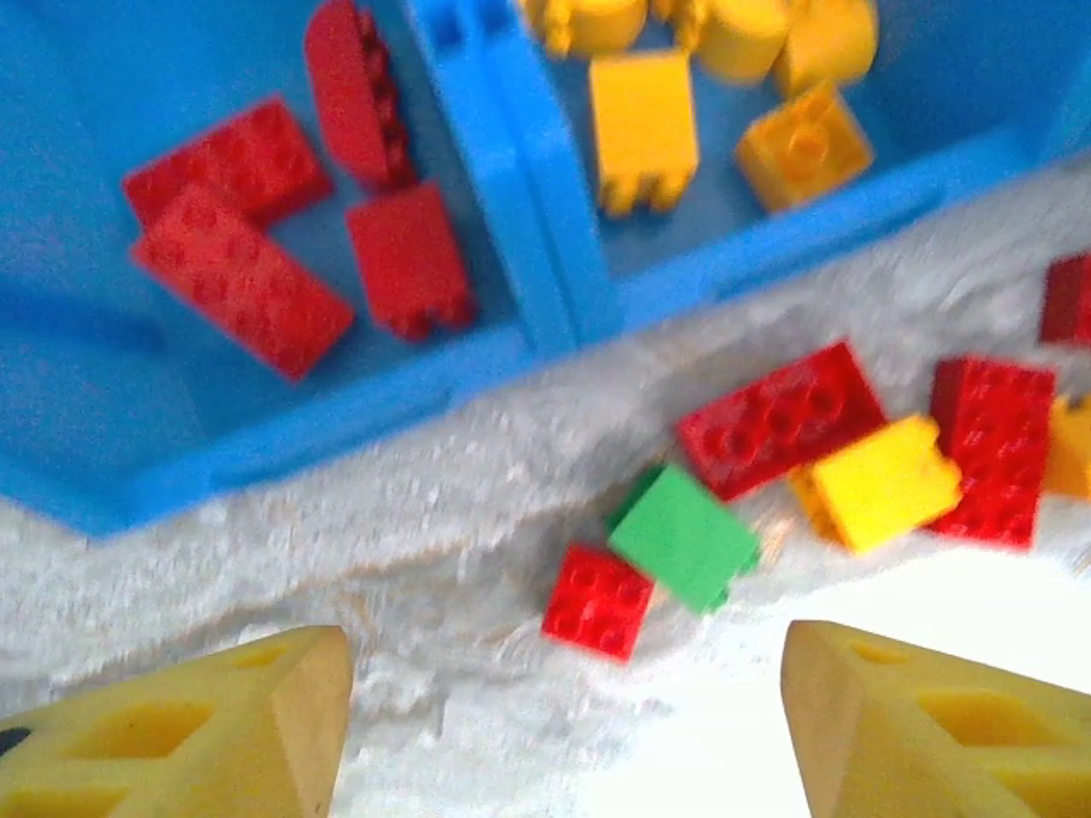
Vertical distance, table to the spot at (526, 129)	0.112 m
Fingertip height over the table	0.152 m
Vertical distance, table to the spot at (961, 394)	0.018 m
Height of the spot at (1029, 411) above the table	0.019 m
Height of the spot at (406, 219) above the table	0.035 m
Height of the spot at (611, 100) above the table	0.035 m
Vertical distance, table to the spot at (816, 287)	0.000 m
